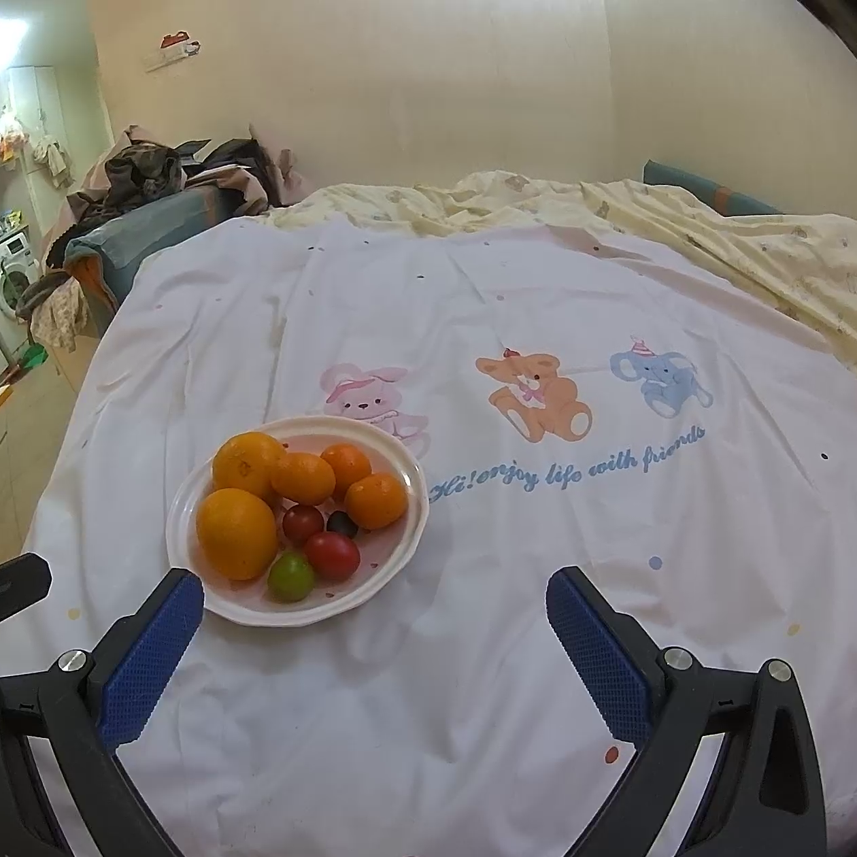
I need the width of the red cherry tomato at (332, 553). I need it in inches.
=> 1.5in.
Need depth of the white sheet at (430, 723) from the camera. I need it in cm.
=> 19.3cm.
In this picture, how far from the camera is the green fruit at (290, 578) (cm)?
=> 25.7cm.
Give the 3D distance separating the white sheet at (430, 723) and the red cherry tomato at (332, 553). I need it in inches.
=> 4.9in.
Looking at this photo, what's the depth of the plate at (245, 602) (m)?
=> 0.259m.
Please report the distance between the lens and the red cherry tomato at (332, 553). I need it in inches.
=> 10.5in.
